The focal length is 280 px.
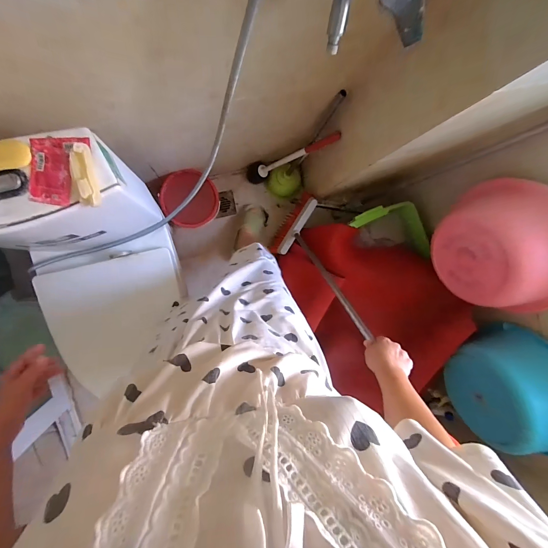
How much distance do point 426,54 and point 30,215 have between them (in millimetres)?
757

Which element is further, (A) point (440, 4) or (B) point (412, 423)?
(A) point (440, 4)

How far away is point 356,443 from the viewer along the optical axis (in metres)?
0.20

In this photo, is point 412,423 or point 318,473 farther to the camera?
point 412,423

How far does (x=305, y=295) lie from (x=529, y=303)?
0.68m

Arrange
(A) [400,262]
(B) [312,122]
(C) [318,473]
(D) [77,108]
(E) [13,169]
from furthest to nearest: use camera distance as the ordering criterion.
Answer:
(A) [400,262], (B) [312,122], (D) [77,108], (E) [13,169], (C) [318,473]

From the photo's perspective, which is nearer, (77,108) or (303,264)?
(77,108)

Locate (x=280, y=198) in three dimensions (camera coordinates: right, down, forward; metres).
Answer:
(0.023, -0.350, 1.354)

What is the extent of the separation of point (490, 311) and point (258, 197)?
97.4 centimetres

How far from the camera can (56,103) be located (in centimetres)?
55.2

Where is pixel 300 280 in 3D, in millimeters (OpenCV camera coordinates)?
(107, 30, 1201)

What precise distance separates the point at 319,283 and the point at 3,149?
38.83 inches

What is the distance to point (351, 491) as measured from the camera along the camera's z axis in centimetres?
16.8

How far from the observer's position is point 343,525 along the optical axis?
0.15m

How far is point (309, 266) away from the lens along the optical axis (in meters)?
1.19

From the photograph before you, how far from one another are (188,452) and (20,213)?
0.48 meters

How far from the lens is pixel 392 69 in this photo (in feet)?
2.15

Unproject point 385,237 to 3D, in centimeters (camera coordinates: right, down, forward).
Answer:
(51.4, -16.8, 136.9)

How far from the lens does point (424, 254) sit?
123.9 centimetres

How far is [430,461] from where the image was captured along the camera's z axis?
265 millimetres

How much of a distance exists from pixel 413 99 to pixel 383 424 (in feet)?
2.23

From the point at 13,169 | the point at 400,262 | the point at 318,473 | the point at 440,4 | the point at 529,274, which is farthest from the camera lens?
the point at 400,262

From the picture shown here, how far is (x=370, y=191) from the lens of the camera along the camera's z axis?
53.30 inches
